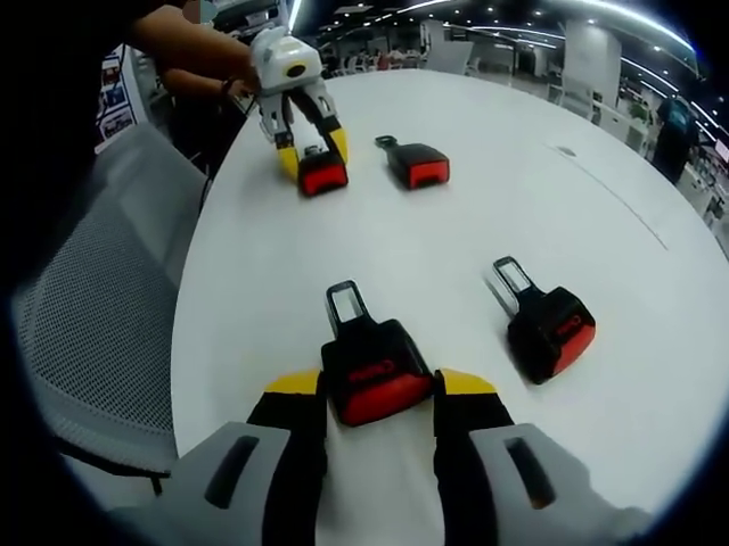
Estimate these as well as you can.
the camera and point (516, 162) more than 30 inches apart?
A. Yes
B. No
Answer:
B
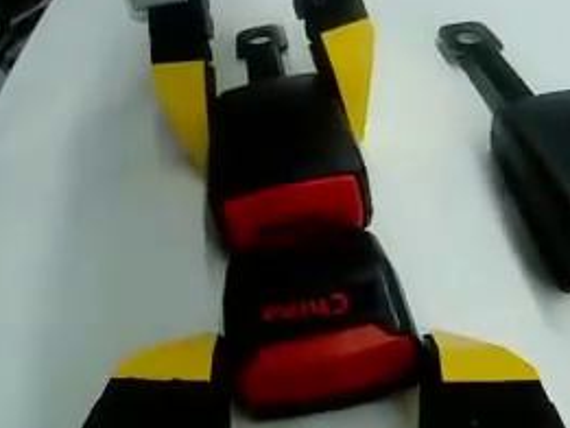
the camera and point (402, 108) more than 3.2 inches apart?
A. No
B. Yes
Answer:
B
